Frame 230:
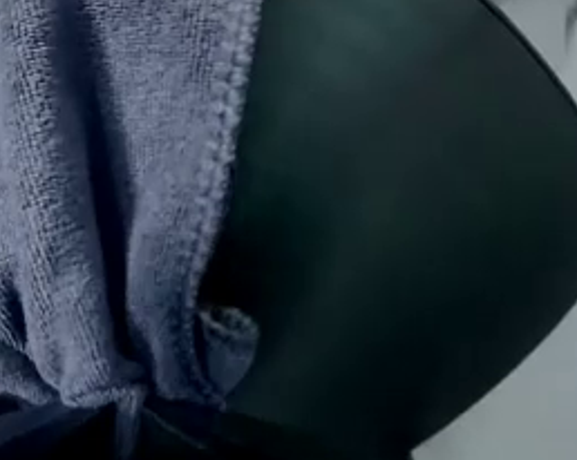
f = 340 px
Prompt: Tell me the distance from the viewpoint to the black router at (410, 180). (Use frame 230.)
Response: approximately 8.6cm

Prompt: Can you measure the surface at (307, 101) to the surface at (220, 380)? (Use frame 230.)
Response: approximately 8.4cm

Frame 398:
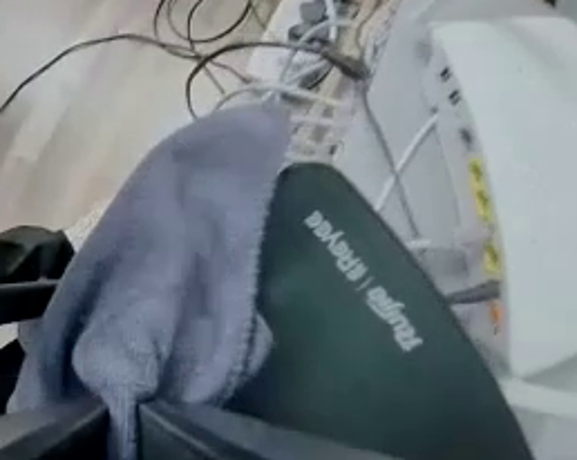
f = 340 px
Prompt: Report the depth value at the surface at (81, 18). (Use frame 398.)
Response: approximately 63.4cm

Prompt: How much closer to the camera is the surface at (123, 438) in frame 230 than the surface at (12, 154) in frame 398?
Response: 51.1cm

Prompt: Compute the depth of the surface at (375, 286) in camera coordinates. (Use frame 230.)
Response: approximately 9.4cm

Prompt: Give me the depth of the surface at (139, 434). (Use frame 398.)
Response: approximately 8.9cm

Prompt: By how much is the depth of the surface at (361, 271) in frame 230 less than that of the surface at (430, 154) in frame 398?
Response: 11.1cm

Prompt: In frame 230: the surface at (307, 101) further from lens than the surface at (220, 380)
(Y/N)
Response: N

